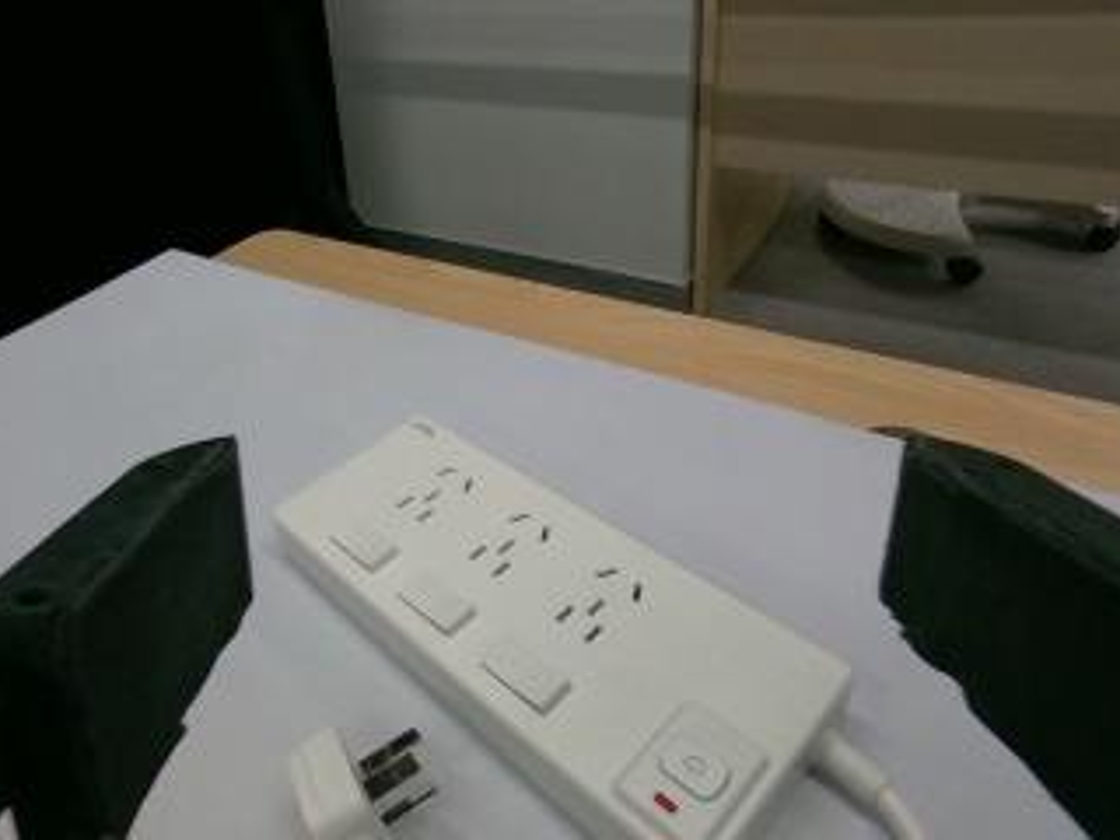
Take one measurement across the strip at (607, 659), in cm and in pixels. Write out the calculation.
Physical size ≈ 8.9 cm
Edge pixels: (536, 782), (667, 559)
Size in the image = sqrt((667 - 536)^2 + (782 - 559)^2) = 259 px
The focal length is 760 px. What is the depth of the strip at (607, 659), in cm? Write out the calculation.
Distance from the camera = focal length * physical size / size in the image = 760 * 8.9 / 259 = 26.1 cm
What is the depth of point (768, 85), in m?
1.33
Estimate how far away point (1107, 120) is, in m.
1.12
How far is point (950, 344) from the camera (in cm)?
146.2
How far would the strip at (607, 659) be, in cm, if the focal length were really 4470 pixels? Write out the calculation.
Distance from the camera = focal length * physical size / size in the image = 4470 * 8.9 / 259 = 153.6 cm
